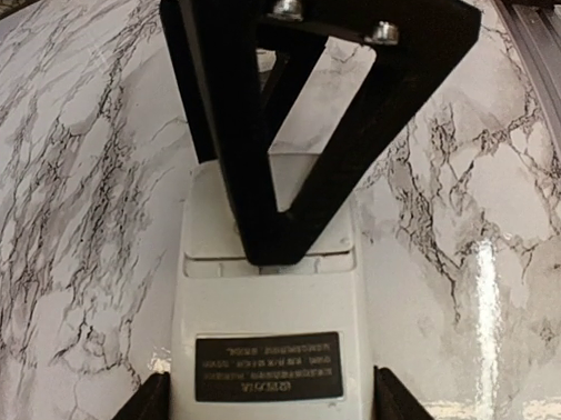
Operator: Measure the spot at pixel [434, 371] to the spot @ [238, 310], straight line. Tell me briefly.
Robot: My estimate is 8.6 centimetres.
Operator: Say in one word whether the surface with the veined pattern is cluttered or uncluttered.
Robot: Uncluttered
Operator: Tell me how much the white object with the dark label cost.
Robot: The photo doesn't show what the white object cost, so I can't tell.
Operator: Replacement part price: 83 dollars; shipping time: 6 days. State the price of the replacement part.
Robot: 83 dollars
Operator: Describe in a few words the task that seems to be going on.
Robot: Handling a white object on a surface
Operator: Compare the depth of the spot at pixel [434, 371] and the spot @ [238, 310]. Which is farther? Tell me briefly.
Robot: The spot at pixel [434, 371] is more distant.
